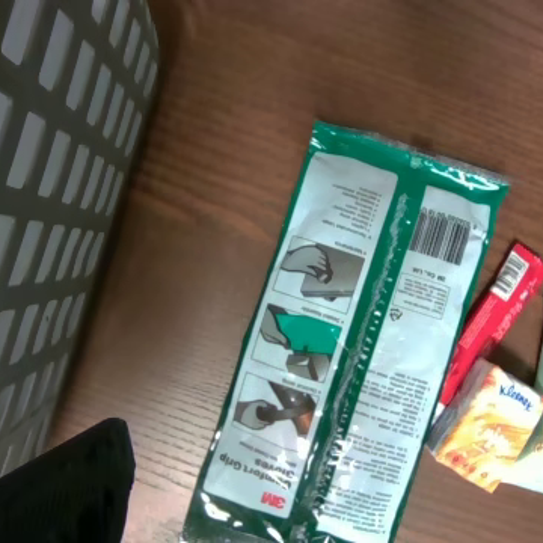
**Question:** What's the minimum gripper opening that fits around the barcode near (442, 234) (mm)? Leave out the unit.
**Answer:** 36

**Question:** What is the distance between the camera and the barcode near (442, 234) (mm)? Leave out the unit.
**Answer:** 328

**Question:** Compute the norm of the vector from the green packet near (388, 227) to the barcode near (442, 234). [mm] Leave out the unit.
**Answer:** 37

